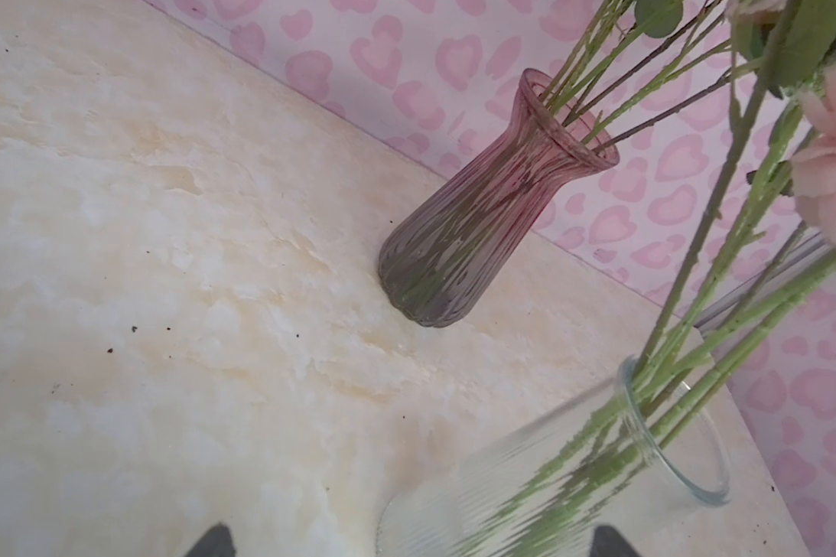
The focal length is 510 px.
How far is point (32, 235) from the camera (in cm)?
32.5
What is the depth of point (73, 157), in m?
0.377
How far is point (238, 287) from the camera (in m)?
0.393
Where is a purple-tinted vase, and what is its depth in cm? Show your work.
Pixel: (449, 248)
Edges: (396, 307), (563, 124)
Size in pixels = √((563 − 396)² + (307 − 124)²) = 248 px
Real size ≈ 20.9 cm
Depth = focal length × real size / size in pixels = 510 × 20.9 / 248 = 43.0 cm
